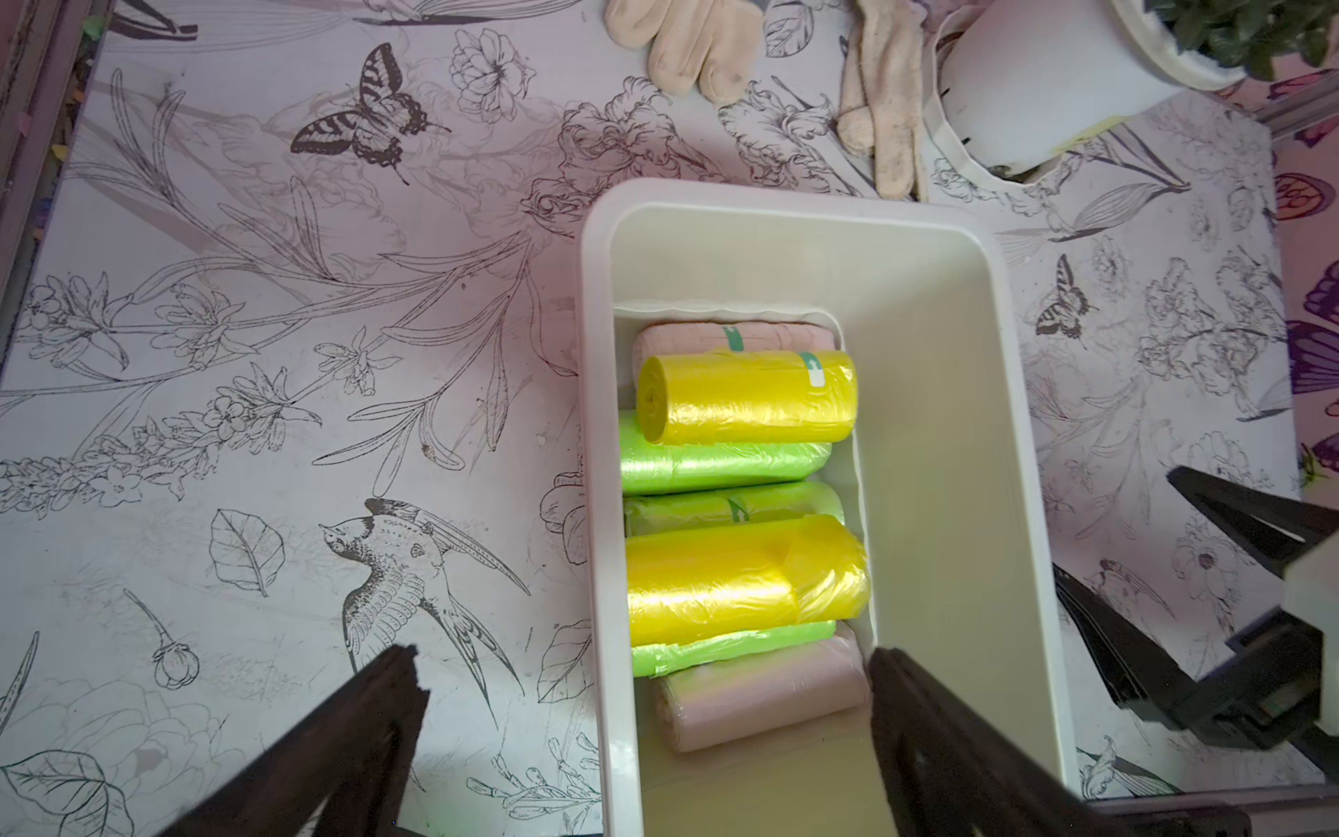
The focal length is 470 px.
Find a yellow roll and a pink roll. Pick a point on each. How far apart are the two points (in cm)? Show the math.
Yellow roll: pixel (718, 396), depth ≈ 24.7 cm
Pink roll: pixel (722, 702), depth ≈ 27.0 cm
Offset in the image plane ≈ 16.4 cm
Depth offset = 27.0 - 24.7 = 2.3 cm
Distance = √(offset in the image plane² + depth offset²) = √(16.4² + 2.3²) = 16.6 cm
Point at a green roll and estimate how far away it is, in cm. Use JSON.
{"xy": [662, 469], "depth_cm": 26.7}
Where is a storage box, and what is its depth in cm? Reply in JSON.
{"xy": [895, 274], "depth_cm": 26.1}
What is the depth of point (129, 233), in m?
0.255
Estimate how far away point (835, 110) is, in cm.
39.1
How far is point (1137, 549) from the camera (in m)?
0.439
